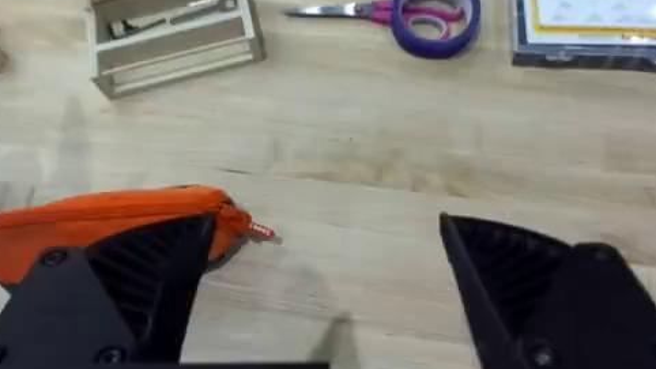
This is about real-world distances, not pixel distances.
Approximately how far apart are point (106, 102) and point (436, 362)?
44.7 centimetres

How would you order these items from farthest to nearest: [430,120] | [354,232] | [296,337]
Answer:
[430,120] → [354,232] → [296,337]

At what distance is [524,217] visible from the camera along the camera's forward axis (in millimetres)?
471

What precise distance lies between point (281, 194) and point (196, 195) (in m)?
0.106

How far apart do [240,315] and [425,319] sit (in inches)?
6.57

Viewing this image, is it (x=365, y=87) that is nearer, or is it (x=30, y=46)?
(x=365, y=87)

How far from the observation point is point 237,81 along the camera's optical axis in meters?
0.564

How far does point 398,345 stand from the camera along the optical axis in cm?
43.5

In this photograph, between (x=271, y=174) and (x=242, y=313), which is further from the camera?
(x=271, y=174)

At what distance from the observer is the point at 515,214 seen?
47.3cm

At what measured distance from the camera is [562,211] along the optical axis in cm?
47.0

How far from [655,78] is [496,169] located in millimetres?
201

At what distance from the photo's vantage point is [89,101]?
57.0cm

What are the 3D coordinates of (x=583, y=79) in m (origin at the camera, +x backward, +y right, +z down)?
(-0.526, 0.269, -0.111)

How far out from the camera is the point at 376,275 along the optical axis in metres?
0.461

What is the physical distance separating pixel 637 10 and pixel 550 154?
179 millimetres

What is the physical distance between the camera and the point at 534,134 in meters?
0.505

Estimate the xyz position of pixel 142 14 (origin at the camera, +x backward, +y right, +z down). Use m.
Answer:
(-0.596, -0.224, -0.205)

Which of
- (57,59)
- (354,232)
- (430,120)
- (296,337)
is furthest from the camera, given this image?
(57,59)

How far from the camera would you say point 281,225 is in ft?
1.603

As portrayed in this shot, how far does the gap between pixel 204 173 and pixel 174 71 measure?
0.438ft

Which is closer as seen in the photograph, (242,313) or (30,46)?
(242,313)

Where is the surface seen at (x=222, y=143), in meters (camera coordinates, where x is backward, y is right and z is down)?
(-0.532, -0.113, -0.044)
